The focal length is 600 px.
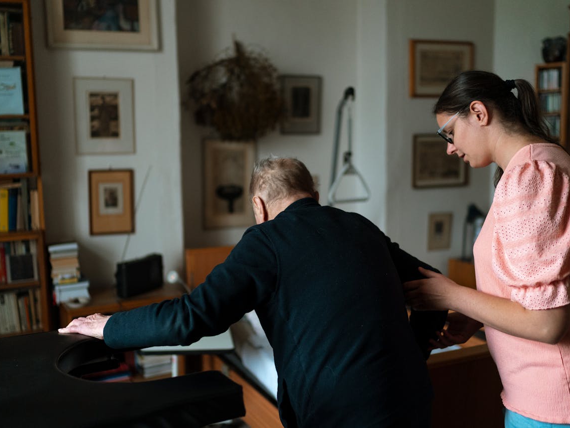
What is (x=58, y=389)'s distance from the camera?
3.86ft

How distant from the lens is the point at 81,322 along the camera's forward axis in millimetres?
1443

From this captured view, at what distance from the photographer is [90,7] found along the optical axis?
384 centimetres

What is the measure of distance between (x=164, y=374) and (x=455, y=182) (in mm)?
2804

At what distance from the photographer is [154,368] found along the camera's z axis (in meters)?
3.75

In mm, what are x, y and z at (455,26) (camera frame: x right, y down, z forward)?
(1368, -1500, 4822)

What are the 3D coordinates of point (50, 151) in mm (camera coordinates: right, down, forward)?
(-1501, -402, 3854)

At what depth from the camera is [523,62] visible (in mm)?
4812

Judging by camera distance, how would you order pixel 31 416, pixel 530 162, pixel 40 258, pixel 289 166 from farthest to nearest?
pixel 40 258
pixel 289 166
pixel 530 162
pixel 31 416

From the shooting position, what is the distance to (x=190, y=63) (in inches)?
171

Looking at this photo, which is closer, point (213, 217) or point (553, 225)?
point (553, 225)

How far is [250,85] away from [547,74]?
7.32 feet

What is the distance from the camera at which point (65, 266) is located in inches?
145

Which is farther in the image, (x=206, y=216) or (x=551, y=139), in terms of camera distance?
(x=206, y=216)

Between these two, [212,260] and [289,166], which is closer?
[289,166]

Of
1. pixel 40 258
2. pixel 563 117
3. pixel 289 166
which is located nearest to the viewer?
pixel 289 166

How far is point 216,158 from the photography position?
4.49 meters

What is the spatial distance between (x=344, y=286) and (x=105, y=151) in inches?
119

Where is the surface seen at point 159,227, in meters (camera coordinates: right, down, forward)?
(-0.87, 0.09, 4.15)

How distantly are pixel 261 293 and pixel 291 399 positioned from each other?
0.27 metres

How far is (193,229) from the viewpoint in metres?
4.52

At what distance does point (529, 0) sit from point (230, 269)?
4.42m

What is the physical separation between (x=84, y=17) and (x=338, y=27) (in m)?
1.97
